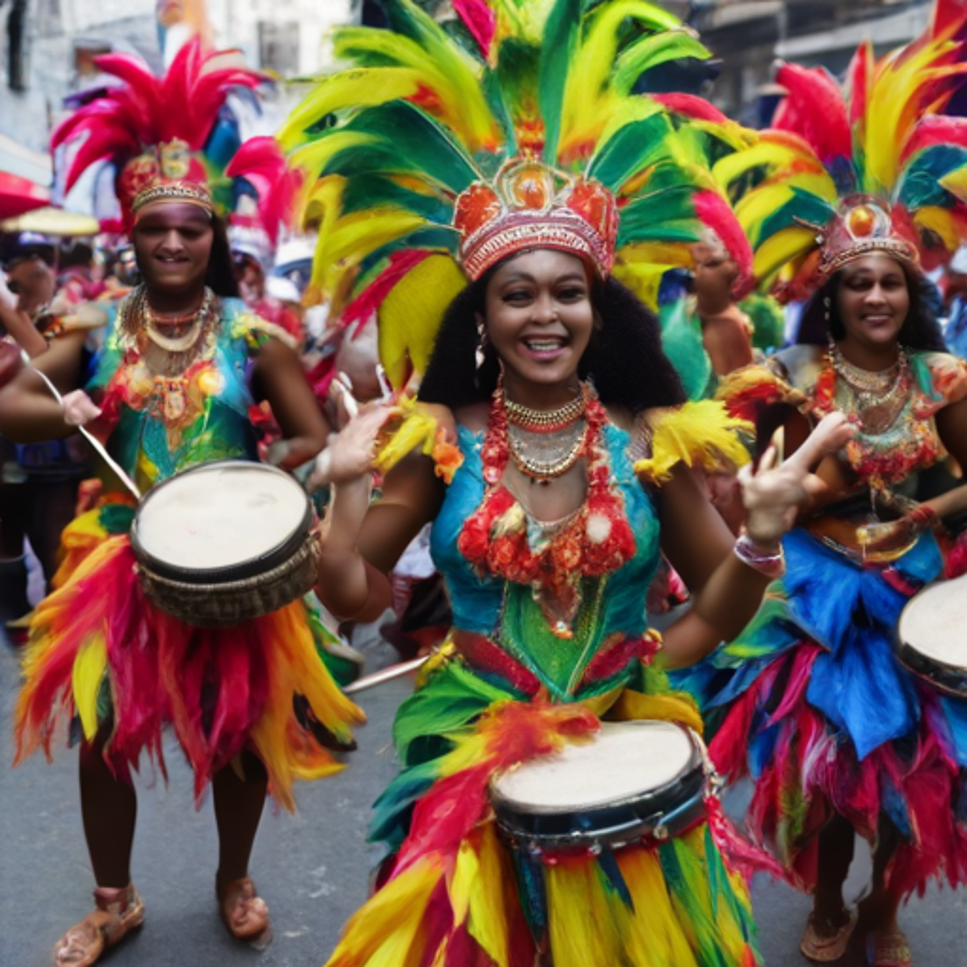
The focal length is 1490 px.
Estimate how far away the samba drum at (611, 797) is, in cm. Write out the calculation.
Endpoints: (494, 810), (704, 767)
True size ≈ 39.2 cm
Size in the image = √((704 - 494)² + (810 - 767)²) = 214 px
Distance = focal length × true size / size in the image = 1490 × 39.2 / 214 = 272.9 cm
